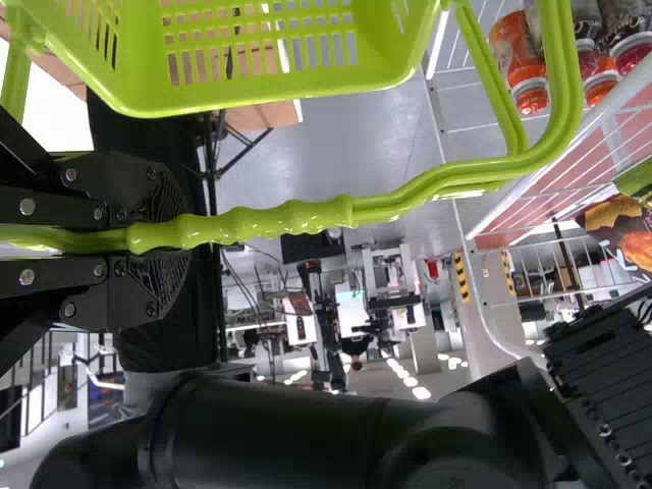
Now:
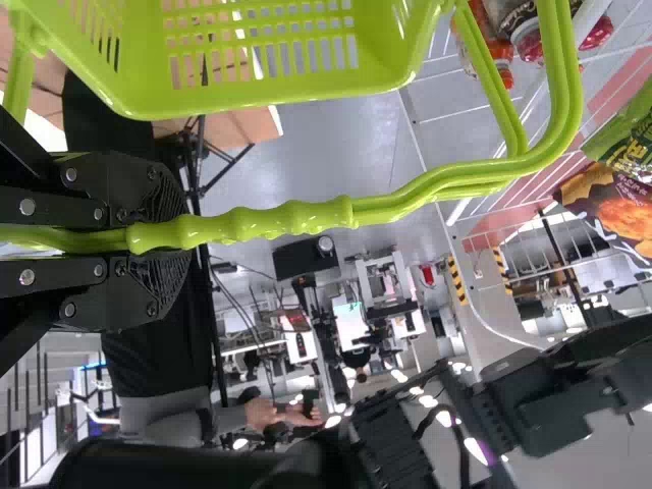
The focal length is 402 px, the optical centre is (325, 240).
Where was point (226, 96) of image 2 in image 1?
moved
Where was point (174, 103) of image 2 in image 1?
moved
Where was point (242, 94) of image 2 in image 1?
moved
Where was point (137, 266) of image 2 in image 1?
on the gripper
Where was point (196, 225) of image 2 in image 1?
moved
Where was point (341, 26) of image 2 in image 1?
moved
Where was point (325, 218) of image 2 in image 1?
moved
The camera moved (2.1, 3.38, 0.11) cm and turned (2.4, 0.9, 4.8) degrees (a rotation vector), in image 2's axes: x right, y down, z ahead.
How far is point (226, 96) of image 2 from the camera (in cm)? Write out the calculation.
Same point in image 1: it moved, so can't triangulate
Estimated depth ≈ 31.4 cm
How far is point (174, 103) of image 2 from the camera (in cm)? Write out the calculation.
Same point in image 1: it moved, so can't triangulate
Estimated depth ≈ 30.8 cm
